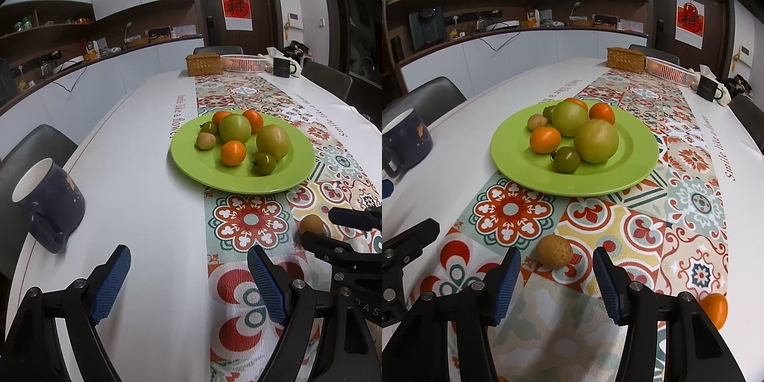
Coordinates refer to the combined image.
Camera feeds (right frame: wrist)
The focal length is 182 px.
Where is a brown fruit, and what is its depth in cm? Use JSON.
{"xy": [554, 251], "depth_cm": 12.4}
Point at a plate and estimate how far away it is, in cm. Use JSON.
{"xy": [639, 153], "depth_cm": 19.6}
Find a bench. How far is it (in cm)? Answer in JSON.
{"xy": [460, 188], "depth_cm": 19.8}
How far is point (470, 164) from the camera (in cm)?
22.4
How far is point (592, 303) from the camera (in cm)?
11.9
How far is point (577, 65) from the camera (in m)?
0.607
